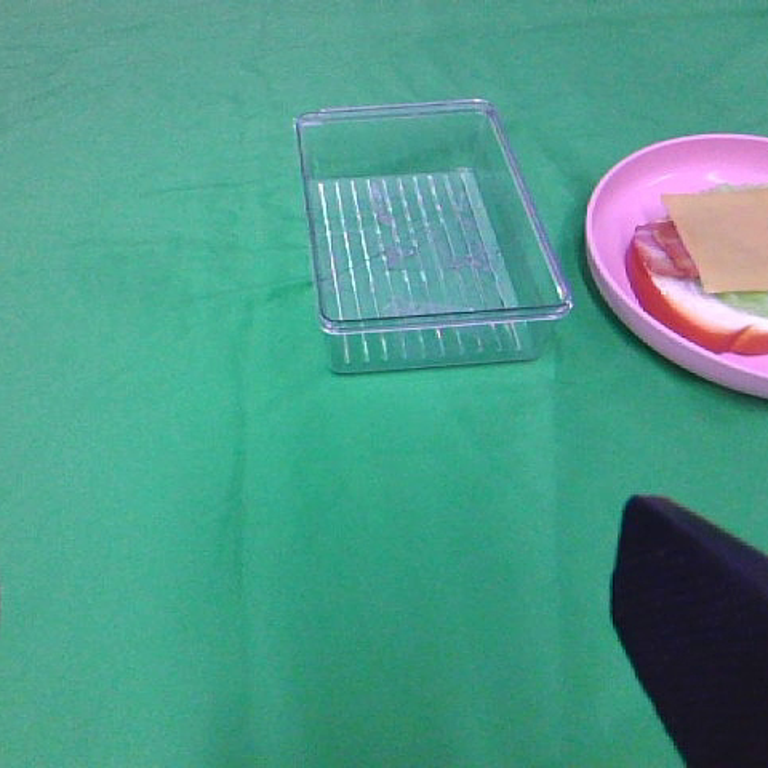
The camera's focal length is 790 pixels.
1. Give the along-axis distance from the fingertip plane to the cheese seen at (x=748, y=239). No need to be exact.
About 14 inches.
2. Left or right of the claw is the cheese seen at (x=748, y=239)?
Right.
